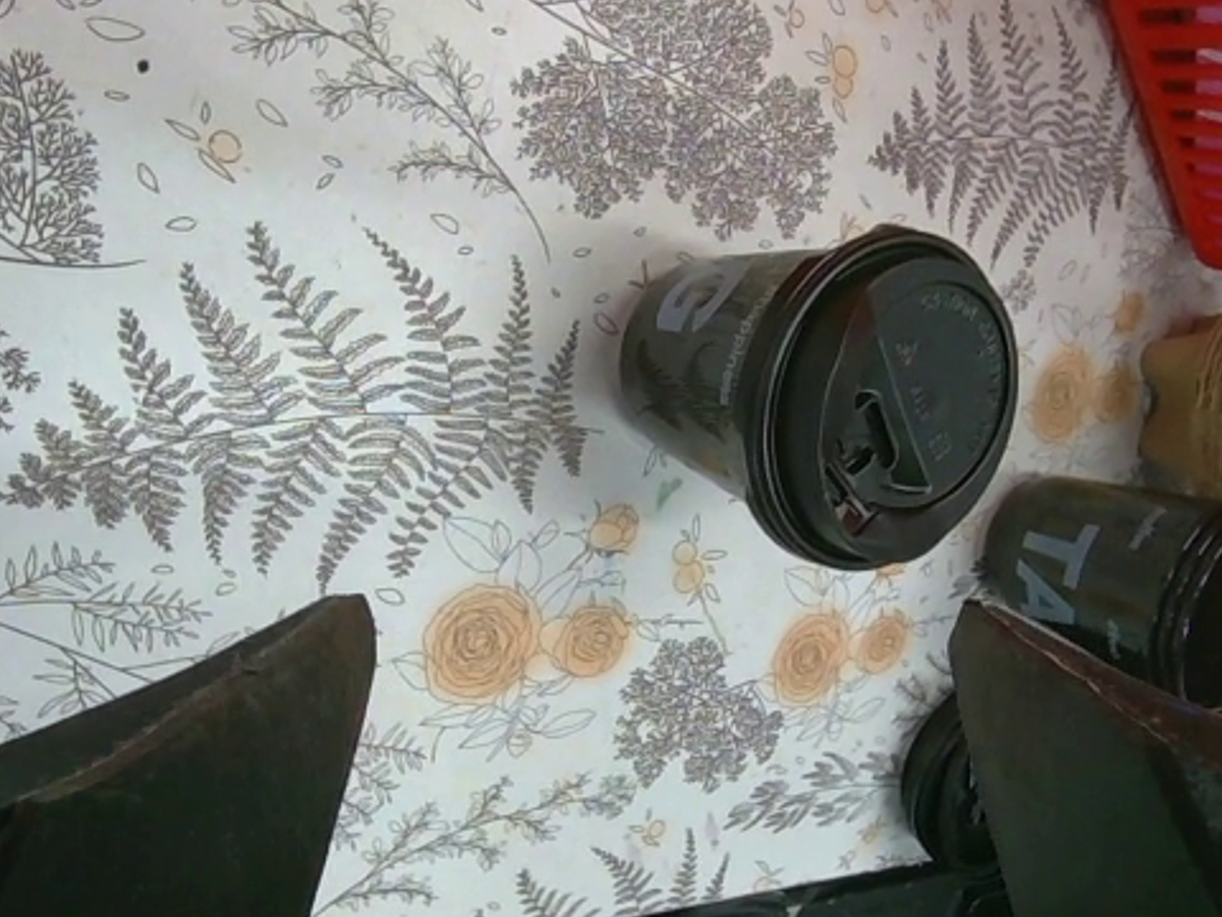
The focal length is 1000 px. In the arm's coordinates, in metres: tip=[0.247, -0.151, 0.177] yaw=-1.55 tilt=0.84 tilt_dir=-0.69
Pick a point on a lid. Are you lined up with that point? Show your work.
Lid: pixel (899, 380)
Going straight down, the gripper lands at: (326, 440)
Error right in the picture ≈ 0.111 m
Error up in the picture ≈ 0.020 m
Picture right, in the arm's axes = (cos(yaw), sin(yaw)) = (cos(-1.55), sin(-1.55)) = (0.021, -1.000)
Picture up, in the arm's axes = (-sin(yaw), cos(yaw)) = (1.000, 0.021)
Move = error right × picture right + error up × picture up = 0.111 × (0.021, -1.000) + 0.020 × (1.000, 0.021) = (0.022, -0.111) m
Target = tip + move = (0.247, -0.151) + (0.022, -0.111) = (0.269, -0.262) m
Distance to move = √(0.022² + (-0.111)²) = 0.113 m
Lined up (within 0.02 m)? 0.113 ≥ 0.02, so no
